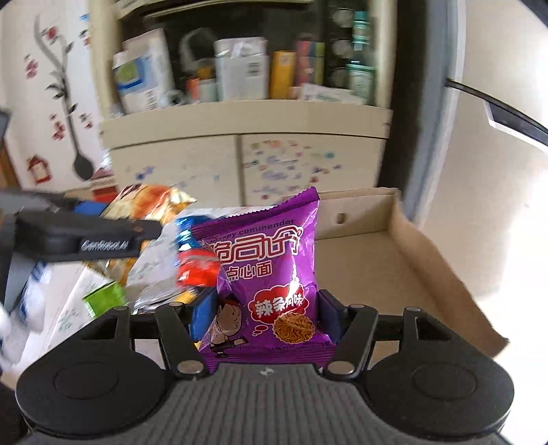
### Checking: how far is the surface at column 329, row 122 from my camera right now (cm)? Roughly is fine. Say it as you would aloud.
forty-one centimetres

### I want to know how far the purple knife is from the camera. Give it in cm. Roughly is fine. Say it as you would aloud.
not in this picture

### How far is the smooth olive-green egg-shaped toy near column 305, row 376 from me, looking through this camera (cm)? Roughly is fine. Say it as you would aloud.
no smooth olive-green egg-shaped toy in this image

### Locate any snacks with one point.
column 197, row 270

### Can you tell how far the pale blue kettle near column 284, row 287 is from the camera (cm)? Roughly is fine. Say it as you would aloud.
no pale blue kettle in this image

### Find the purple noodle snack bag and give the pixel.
column 267, row 284

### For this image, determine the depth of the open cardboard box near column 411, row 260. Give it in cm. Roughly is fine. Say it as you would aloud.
thirty-five centimetres

